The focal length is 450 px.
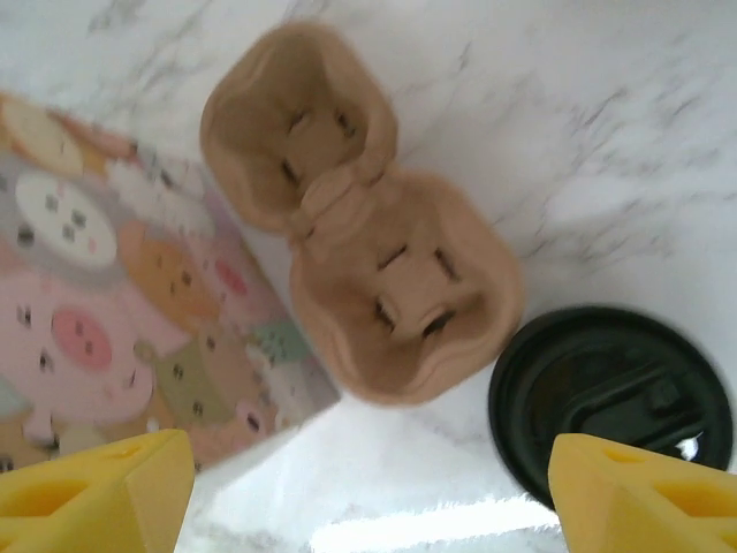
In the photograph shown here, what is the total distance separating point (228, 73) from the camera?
261 mm

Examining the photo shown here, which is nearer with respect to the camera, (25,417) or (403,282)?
(25,417)

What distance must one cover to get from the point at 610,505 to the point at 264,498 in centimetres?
29.0

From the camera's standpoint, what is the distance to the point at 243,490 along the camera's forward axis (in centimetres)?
31.9

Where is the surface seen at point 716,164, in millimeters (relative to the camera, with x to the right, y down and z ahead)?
(178, -59, 229)

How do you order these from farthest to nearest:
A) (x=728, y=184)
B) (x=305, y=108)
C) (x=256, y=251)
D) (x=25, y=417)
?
(x=256, y=251)
(x=305, y=108)
(x=728, y=184)
(x=25, y=417)

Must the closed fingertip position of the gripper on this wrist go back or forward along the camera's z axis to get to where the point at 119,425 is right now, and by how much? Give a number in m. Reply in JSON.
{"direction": "forward", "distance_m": 0.060}

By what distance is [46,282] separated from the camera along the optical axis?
0.541ft

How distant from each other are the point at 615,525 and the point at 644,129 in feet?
0.774

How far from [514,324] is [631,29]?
0.593 ft

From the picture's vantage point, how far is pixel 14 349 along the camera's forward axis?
0.140m

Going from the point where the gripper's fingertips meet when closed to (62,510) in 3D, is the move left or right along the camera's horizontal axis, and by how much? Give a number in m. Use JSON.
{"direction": "left", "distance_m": 0.042}

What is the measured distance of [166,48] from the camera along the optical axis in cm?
36.0

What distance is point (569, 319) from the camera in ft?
0.593

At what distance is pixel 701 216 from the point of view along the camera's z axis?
0.231m

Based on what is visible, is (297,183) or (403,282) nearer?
(403,282)

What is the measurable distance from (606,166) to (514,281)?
0.103 m

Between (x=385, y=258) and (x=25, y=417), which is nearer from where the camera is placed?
(x=25, y=417)

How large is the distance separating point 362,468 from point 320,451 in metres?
0.030

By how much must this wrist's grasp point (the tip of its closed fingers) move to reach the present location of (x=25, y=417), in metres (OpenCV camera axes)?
(-0.100, 0.004, 0.037)

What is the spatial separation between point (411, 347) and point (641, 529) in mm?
191

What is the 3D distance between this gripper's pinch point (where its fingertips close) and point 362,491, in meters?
0.219

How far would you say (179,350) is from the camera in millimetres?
199

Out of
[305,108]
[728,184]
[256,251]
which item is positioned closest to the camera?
[728,184]

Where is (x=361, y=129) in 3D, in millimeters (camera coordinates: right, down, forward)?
(-4, -87, 261)

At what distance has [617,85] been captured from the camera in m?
0.246

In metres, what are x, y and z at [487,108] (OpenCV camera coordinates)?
(0.071, -0.103, 0.270)
